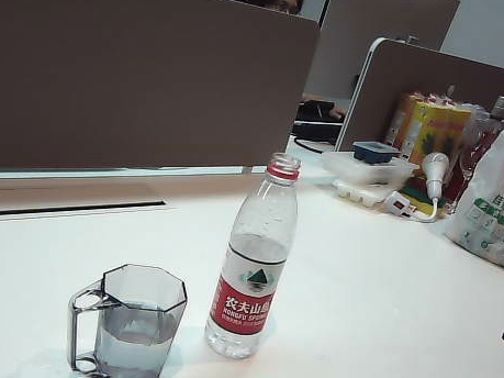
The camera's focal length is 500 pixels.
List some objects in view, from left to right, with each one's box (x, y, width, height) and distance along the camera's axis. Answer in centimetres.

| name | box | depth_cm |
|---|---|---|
| clear plastic water bottle | [205, 153, 96, 206] | 50.0 |
| clear plastic food container | [322, 152, 96, 36] | 116.9 |
| white plug adapter | [383, 191, 32, 27] | 115.1 |

